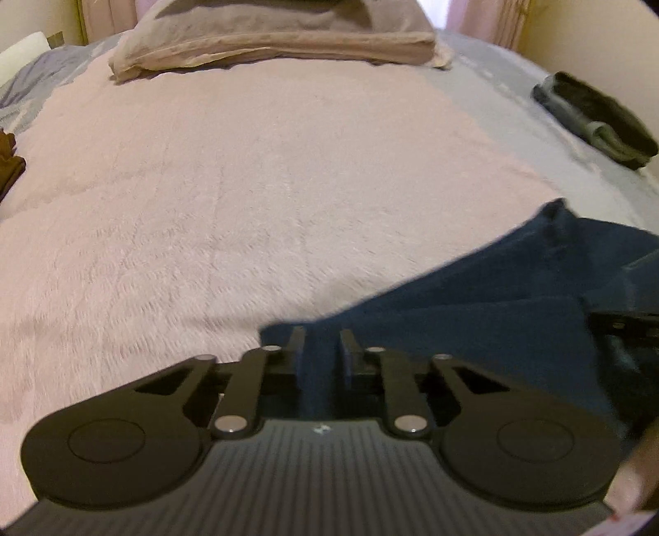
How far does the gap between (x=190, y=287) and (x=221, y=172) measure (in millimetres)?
134

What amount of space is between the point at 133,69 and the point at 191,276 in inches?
21.50

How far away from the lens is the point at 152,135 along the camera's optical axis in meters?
0.336

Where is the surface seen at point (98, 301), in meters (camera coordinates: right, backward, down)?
(-0.170, -0.189, 0.026)

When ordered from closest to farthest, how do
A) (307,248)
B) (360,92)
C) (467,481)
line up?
(467,481), (307,248), (360,92)

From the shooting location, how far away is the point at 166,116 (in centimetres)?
36.6

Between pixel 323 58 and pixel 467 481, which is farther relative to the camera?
pixel 323 58

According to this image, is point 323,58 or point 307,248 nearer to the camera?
point 307,248

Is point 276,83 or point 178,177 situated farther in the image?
point 276,83

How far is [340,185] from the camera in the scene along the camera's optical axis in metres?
0.278

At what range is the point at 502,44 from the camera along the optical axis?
1.357 metres

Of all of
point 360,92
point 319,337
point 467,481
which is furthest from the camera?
point 360,92

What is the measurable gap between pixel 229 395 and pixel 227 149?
297 mm

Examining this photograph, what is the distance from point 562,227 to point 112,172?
0.481 metres

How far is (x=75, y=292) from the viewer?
19.2 centimetres

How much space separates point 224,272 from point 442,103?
440mm

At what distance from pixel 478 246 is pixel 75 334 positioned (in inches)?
12.94

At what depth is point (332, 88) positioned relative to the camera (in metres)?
0.426

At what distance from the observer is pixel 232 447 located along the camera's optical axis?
54mm

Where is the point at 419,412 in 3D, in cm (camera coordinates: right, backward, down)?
(2.3, -6.5, 3.4)

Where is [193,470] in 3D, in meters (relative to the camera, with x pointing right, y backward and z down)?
(-0.025, -0.046, 0.039)

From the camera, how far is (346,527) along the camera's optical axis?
1.42 inches

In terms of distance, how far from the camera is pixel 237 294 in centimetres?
20.2
